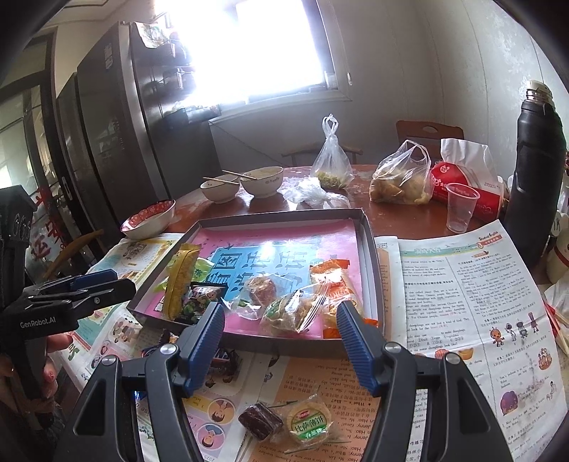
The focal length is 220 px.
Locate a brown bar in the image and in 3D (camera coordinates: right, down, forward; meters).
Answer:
[260,421], at (-0.017, 0.130, 0.126)

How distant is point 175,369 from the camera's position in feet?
0.221

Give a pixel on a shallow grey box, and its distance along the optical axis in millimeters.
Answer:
(285, 214), 363 millimeters

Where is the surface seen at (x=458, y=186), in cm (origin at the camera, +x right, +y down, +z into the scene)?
(31.5, -11.1, 28.5)

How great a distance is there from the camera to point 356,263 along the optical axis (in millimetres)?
264

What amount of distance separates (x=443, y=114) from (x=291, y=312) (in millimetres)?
1497

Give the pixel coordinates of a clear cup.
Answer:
(461, 208)

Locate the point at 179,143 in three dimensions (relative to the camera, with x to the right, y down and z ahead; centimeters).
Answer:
(-55.1, -56.5, 97.6)

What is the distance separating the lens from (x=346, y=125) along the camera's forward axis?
112.0 cm

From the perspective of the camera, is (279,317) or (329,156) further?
(329,156)

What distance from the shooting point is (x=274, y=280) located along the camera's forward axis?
0.235m

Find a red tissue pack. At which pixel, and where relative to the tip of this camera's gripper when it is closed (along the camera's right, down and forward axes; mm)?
[448, 172], offset (349, -197, 210)

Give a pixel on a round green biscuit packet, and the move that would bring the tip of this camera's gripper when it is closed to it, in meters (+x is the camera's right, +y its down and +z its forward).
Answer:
(309, 423), offset (0.019, 0.092, -0.008)

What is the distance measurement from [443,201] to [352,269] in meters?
0.305

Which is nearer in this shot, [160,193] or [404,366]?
[404,366]

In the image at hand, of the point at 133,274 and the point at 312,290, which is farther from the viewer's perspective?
the point at 133,274

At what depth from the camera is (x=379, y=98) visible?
0.968m

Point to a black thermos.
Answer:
[533,171]

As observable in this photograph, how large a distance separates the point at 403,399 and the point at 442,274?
257 mm

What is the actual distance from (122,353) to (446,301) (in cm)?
41.8

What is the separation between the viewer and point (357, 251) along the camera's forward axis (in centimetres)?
28.2

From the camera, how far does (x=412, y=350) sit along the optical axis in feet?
0.554

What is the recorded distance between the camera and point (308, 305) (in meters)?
0.178
